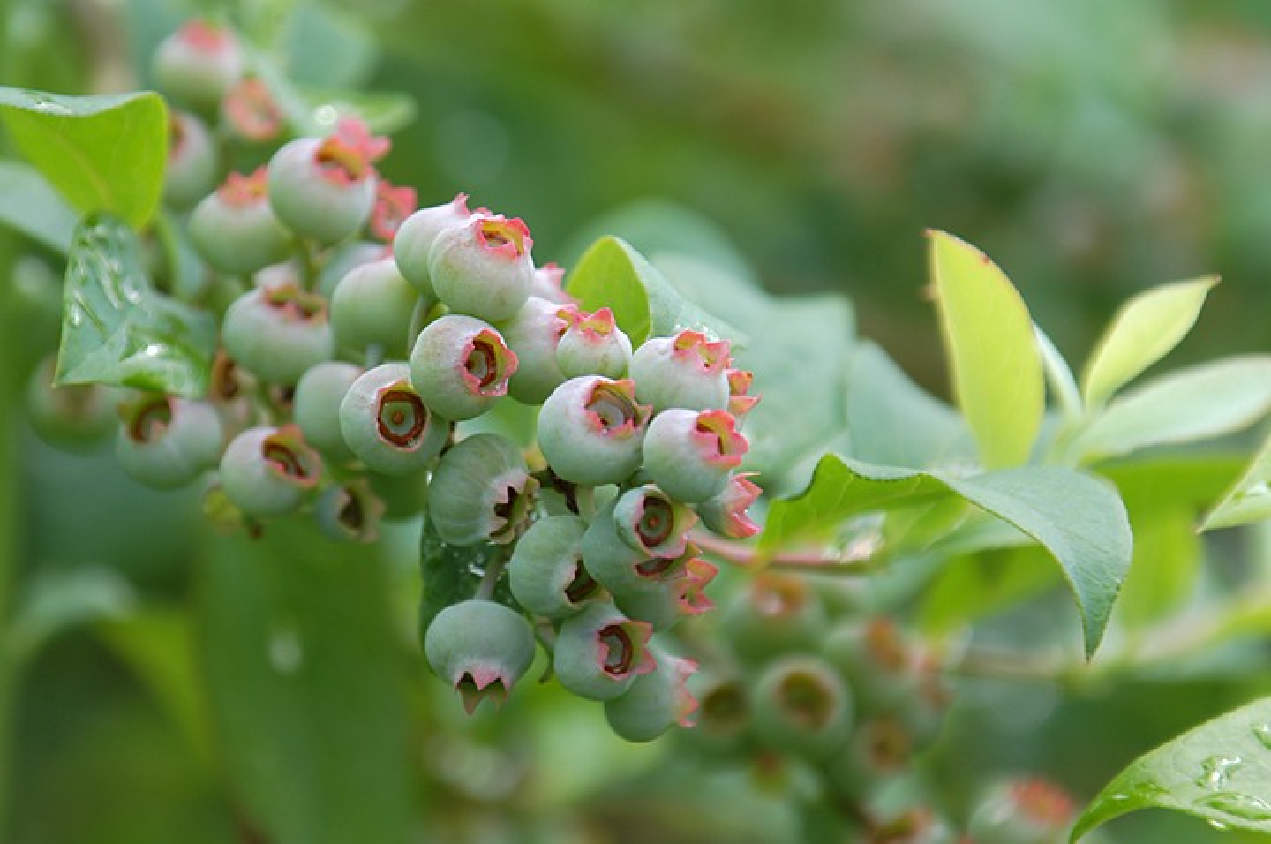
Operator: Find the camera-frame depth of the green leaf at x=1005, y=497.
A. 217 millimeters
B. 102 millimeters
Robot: A
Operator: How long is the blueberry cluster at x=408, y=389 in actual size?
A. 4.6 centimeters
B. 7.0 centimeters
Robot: B
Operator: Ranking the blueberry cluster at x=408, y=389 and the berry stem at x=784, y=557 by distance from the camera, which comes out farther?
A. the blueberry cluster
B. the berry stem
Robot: B
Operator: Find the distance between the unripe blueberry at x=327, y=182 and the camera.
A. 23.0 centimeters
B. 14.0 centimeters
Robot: A
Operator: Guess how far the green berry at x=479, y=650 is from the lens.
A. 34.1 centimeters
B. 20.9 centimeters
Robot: B
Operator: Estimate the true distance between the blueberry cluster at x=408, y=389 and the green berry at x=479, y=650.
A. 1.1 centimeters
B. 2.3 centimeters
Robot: B
